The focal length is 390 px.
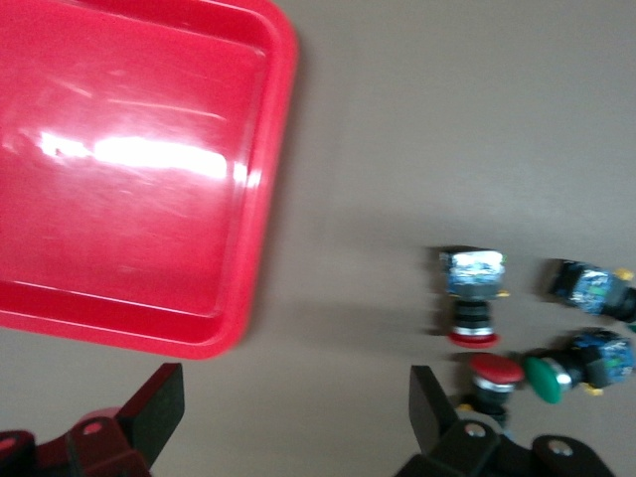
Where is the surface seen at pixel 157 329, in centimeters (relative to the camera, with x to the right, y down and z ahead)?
(-12.6, 6.6, 29.4)

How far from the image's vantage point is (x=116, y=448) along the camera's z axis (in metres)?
0.093

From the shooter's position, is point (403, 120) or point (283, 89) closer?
point (283, 89)

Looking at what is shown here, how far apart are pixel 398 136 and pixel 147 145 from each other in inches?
7.70

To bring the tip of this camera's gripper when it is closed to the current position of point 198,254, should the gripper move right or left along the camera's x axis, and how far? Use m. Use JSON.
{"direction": "left", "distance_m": 0.088}

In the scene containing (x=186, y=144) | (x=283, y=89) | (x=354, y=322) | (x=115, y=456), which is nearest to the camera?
(x=115, y=456)

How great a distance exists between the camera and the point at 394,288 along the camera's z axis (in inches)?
12.63

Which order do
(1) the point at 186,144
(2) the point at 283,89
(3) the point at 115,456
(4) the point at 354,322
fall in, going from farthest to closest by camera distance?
(4) the point at 354,322
(1) the point at 186,144
(2) the point at 283,89
(3) the point at 115,456

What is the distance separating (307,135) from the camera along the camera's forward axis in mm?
301

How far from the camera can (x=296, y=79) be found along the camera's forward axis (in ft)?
0.969

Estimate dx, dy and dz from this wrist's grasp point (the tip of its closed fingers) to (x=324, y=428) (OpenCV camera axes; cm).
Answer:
(1.3, 9.9, 16.9)

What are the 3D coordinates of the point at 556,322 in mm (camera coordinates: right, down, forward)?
(205, 69, 332)

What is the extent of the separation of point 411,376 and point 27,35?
349 millimetres

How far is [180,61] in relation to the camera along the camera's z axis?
28.8 cm

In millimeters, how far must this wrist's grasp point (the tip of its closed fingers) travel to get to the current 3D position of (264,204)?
150

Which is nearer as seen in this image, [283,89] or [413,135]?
[283,89]

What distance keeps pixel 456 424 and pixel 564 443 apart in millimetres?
26

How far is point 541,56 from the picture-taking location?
0.302 meters

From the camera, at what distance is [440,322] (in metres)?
0.327

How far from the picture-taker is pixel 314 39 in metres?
0.292

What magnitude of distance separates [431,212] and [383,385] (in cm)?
15.3

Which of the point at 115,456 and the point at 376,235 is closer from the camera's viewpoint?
the point at 115,456

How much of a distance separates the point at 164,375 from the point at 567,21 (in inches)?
14.61

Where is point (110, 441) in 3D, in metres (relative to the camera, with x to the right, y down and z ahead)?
(-0.054, 0.051, 0.098)

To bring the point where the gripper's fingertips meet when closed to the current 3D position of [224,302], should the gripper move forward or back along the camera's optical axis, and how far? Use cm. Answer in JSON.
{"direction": "forward", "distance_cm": 14.6}

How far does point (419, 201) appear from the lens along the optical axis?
0.313 meters

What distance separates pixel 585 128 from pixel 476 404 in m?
0.243
